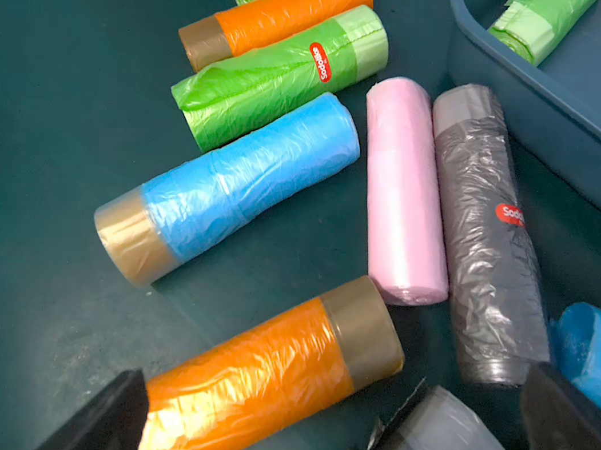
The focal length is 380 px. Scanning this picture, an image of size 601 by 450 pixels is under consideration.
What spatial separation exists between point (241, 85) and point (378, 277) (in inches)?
5.56

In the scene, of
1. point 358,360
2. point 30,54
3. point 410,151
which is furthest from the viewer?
point 30,54

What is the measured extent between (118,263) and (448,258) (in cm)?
17.7

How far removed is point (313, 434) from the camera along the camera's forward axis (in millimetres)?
209

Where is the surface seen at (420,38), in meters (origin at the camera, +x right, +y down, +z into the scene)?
(0.102, -0.148, 0.307)

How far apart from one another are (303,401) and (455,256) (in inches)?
4.00

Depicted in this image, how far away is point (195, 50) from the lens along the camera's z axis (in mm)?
268

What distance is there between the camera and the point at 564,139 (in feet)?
0.683

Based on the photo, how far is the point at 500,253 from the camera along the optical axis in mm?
191

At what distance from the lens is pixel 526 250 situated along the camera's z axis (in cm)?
19.2

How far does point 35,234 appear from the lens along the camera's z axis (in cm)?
26.7

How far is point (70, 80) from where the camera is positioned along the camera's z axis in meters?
0.319

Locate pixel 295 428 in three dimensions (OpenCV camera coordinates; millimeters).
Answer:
(-2, 97, 211)

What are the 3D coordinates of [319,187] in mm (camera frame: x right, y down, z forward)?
(14, -25, 262)

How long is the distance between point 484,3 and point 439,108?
0.096 meters

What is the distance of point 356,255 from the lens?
242mm

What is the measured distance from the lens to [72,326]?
241 mm

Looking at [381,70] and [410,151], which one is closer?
[410,151]

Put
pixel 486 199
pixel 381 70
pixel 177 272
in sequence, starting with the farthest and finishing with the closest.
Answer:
pixel 381 70, pixel 177 272, pixel 486 199

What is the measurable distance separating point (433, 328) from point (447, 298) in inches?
0.89

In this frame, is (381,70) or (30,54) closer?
(381,70)

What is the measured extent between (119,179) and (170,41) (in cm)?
13.1

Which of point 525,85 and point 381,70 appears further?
point 381,70
